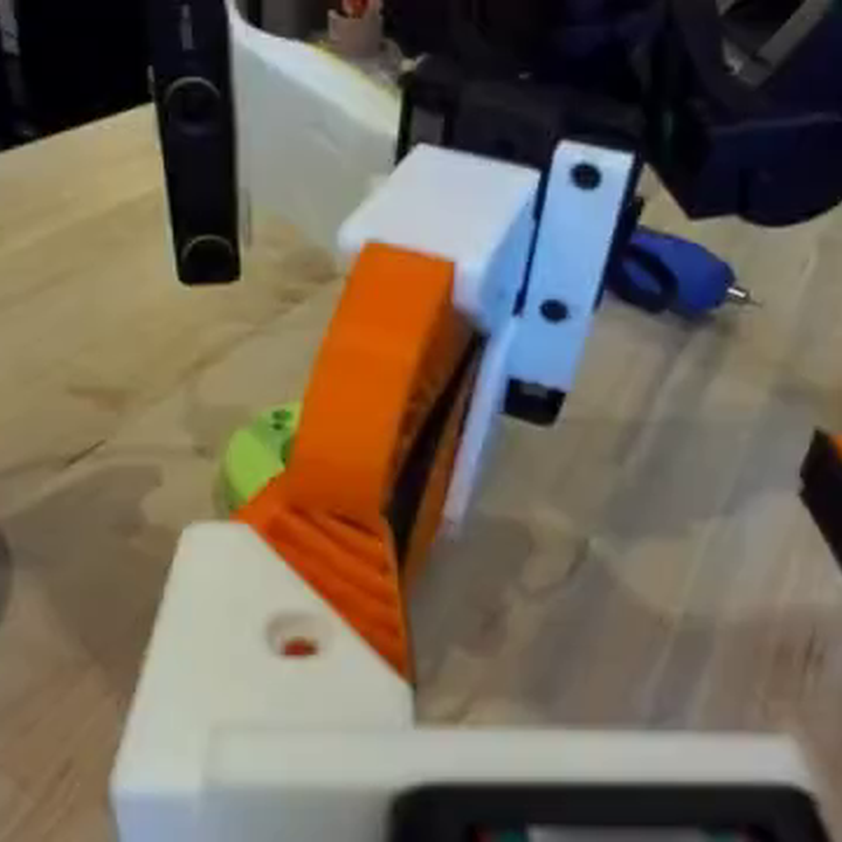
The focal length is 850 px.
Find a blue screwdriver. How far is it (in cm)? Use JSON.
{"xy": [674, 267], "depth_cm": 57.5}
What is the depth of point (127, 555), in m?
0.369
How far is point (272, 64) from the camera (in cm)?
27.1
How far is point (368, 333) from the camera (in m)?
0.151
